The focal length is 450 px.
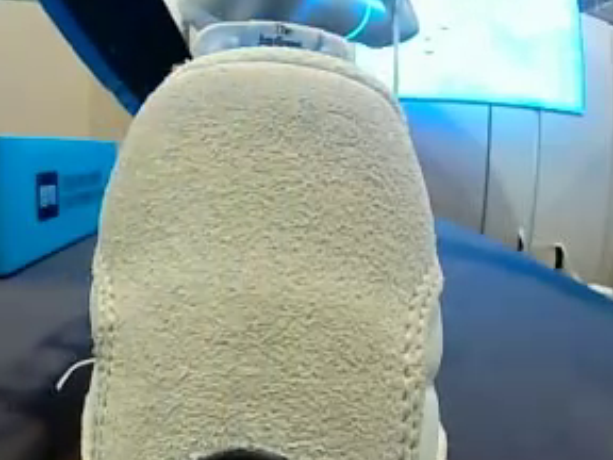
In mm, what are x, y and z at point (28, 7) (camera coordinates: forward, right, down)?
(2014, -1528, -1365)

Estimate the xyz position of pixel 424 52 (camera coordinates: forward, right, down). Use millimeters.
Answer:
(1861, 534, -802)

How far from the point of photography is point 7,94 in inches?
79.82

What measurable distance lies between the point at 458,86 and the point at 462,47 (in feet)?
0.586

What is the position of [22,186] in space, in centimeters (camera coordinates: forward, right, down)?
(39.9, -29.0, -5.5)

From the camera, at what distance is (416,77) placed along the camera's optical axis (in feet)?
6.216

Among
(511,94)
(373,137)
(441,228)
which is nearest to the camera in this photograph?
(373,137)

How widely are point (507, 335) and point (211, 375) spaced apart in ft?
0.945

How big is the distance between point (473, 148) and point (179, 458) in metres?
2.336

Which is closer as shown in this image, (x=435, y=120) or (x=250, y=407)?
(x=250, y=407)

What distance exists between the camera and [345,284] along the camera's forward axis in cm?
7.8

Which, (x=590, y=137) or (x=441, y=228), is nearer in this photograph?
(x=441, y=228)

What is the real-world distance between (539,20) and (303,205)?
2.007 m

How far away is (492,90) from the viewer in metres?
1.725

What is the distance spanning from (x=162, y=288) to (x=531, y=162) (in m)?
2.362

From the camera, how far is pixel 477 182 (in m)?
2.194

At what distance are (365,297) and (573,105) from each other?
1.905 meters

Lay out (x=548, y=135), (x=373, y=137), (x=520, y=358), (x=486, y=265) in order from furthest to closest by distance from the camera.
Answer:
1. (x=548, y=135)
2. (x=486, y=265)
3. (x=520, y=358)
4. (x=373, y=137)

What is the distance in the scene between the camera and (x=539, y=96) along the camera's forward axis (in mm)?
1625

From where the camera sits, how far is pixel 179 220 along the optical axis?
0.079 metres

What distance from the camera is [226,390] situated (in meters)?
0.070

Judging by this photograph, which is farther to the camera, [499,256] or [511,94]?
[511,94]

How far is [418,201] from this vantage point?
0.090m
